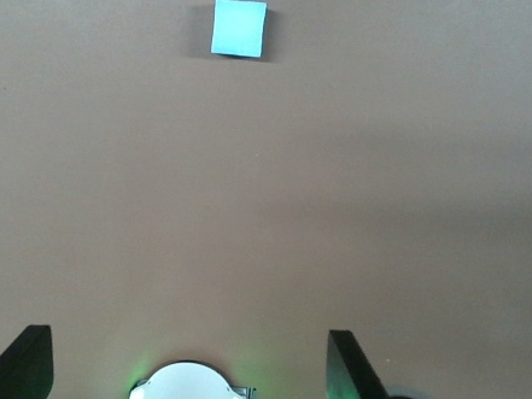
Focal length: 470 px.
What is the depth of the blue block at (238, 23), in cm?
53.2
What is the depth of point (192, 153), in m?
0.65
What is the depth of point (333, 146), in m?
0.64
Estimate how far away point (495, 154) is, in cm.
62.9
